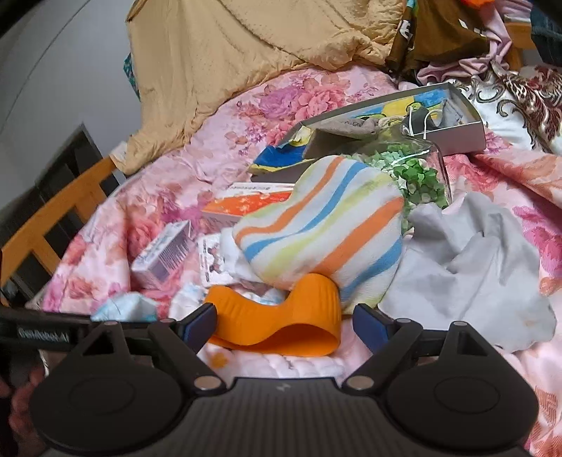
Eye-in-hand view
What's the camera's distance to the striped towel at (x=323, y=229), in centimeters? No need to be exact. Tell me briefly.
It's about 16 cm away.
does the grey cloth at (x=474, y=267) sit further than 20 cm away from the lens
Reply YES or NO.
NO
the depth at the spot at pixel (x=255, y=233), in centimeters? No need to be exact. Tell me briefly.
Approximately 20 cm.
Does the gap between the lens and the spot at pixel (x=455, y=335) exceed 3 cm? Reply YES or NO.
YES
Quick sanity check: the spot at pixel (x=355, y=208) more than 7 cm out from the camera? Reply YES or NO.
YES
